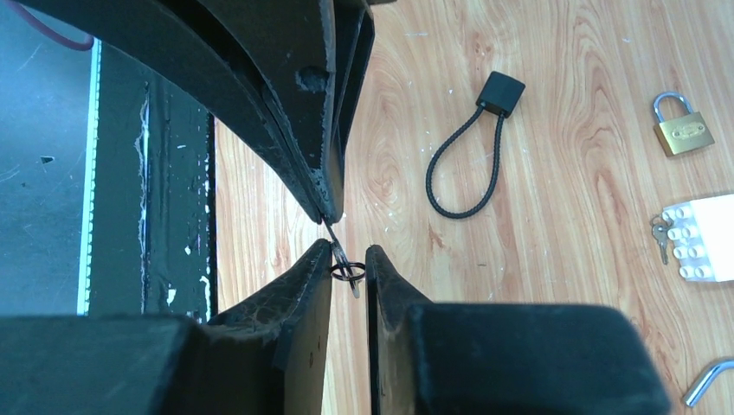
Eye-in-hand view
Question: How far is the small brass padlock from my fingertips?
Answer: 34.3 cm

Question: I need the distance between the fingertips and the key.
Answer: 31.1 cm

